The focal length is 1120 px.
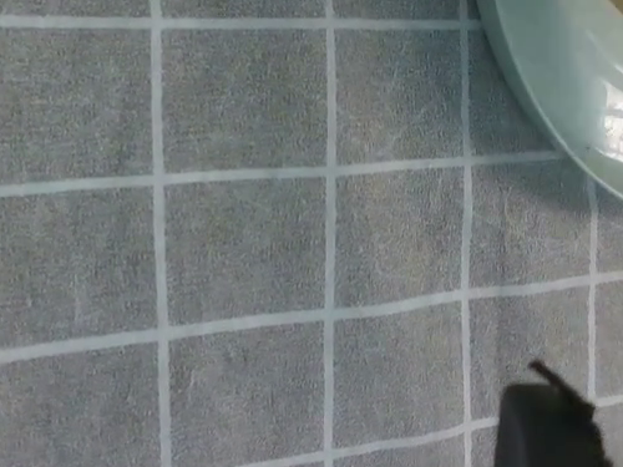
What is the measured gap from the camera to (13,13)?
0.867 feet

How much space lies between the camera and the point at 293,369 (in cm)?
31.9

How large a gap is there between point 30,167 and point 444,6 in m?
0.134

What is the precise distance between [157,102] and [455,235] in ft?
0.350

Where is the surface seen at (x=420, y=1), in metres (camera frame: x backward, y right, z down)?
(-0.327, 0.032, -0.068)

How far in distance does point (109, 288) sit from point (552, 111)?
0.503 feet

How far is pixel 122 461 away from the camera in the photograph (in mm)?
294

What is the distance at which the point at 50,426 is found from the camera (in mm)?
282

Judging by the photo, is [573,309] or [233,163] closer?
[233,163]

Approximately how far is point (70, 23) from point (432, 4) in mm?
112

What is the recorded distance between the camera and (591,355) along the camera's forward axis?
0.380m

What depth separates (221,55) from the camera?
0.969ft

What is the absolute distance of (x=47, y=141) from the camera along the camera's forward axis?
27.3cm

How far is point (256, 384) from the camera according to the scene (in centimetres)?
31.3

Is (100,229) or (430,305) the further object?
(430,305)

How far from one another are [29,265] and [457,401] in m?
0.145

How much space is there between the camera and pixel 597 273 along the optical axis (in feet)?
1.239

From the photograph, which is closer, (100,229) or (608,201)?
(100,229)

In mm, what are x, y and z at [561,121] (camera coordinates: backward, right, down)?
(-357, 78, -35)

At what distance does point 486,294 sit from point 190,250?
10.4cm

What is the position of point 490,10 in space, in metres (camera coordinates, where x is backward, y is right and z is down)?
(-0.329, 0.052, -0.065)
